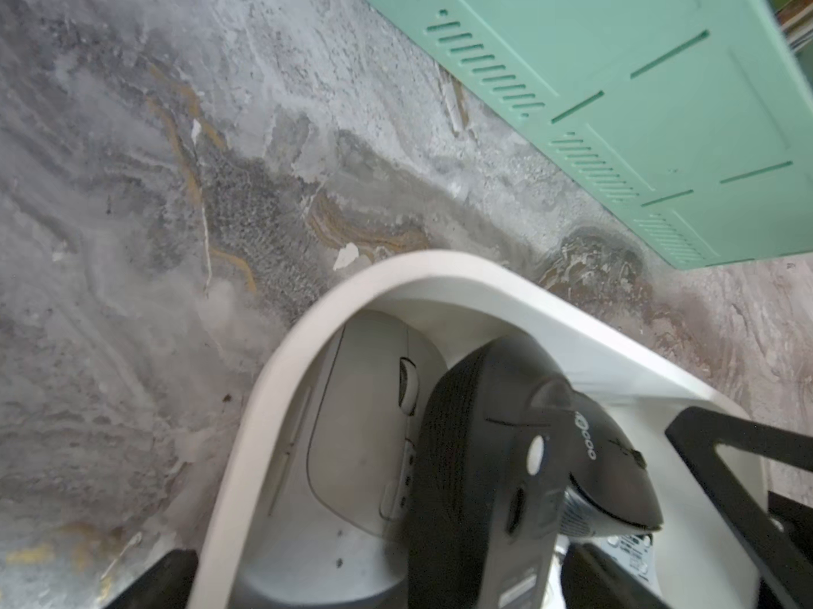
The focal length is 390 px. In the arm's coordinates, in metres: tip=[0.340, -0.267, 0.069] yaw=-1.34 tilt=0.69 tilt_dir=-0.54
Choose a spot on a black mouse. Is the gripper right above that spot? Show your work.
Black mouse: pixel (484, 495)
Going straight down, the gripper lands at: (360, 539)
Gap right in the picture ≈ 0.021 m
Gap up in the picture ≈ 0.015 m
Picture right, in the arm's axes = (cos(yaw), sin(yaw)) = (cos(-1.34), sin(-1.34)) = (0.229, -0.973)
Picture up, in the arm's axes = (-sin(yaw), cos(yaw)) = (0.973, 0.229)
Move = gap right × picture right + gap up × picture up = 0.021 × (0.229, -0.973) + 0.015 × (0.973, 0.229) = (0.019, -0.017) m
Goal = tip + move = (0.340, -0.267) + (0.019, -0.017) = (0.359, -0.284) m
Distance to move = √(0.019² + (-0.017)²) = 0.025 m
Lined up (within 0.02 m)? 0.025 ≥ 0.02, so no
